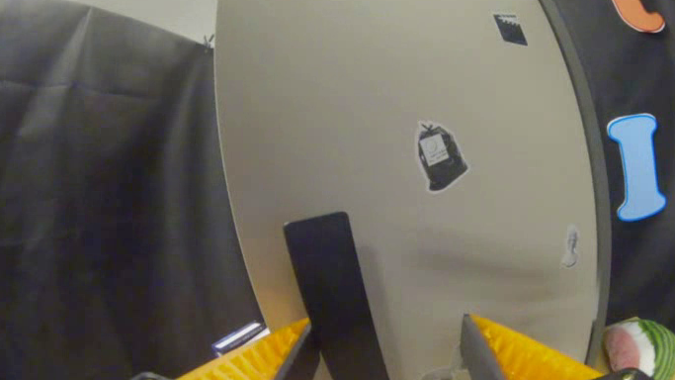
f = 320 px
How far away does the spot at pixel (653,295) sit from the point where this was shot in cm? Answer in a sentence. The distance between the camera and the spot at pixel (653,295) comes out to 52.7 cm.
Tell me if the spot at pixel (185,230) is beyond 50 cm from the camera. (yes/no) Yes
Can you tell how much farther the camera is from the spot at pixel (142,80) than from the spot at pixel (645,269) in cm? Answer in a sentence. Relative to the spot at pixel (645,269), the spot at pixel (142,80) is further back by 30.7 cm.
Order the spot at pixel (626,347) and the spot at pixel (128,274) by distance to the camera: which is closest? Answer in a sentence. Comparing the spot at pixel (626,347) with the spot at pixel (128,274), the nearer to the camera is the spot at pixel (626,347).
